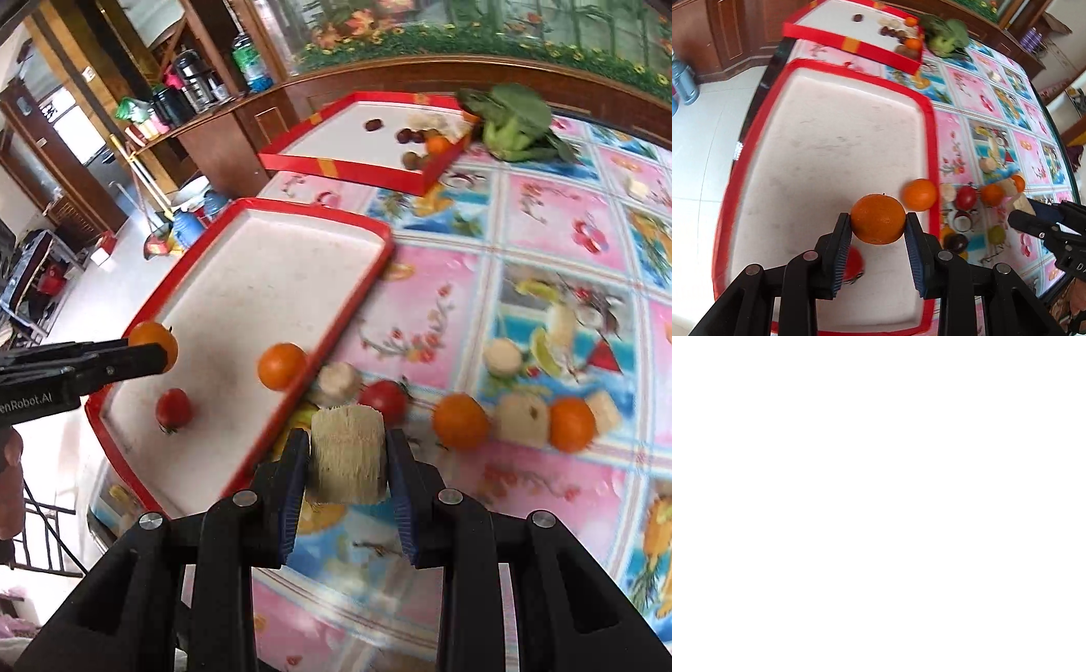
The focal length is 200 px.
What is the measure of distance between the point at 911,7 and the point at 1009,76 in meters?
0.855

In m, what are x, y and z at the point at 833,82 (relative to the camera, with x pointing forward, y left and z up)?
(0.254, 0.062, 0.119)

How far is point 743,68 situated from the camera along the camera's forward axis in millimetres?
1065

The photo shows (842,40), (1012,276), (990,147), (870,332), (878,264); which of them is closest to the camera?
(1012,276)

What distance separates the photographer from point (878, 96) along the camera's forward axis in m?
0.274

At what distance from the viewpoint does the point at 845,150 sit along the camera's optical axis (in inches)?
8.68

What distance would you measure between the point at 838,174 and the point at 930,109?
0.160m

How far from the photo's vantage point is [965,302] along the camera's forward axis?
0.050 meters

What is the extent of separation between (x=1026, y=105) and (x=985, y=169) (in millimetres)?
407

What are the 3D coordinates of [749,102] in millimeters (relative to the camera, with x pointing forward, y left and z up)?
(1010, 824, 417)

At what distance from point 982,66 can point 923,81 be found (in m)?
0.292

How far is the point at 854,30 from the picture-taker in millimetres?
334

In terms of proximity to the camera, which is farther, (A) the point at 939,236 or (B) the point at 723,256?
(A) the point at 939,236

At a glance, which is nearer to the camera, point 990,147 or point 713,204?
point 990,147

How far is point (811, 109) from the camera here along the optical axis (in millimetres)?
227

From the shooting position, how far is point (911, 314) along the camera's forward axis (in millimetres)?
170

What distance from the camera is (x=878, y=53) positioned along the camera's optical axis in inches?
11.77

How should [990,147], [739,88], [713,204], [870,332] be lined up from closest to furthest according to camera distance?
[870,332]
[990,147]
[713,204]
[739,88]

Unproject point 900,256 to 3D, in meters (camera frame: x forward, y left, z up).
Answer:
(0.194, -0.022, -0.094)

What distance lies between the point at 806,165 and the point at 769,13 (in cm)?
129.9

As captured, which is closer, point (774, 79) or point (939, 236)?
point (939, 236)

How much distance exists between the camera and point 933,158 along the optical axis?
0.235 metres

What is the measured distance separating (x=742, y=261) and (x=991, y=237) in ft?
0.980
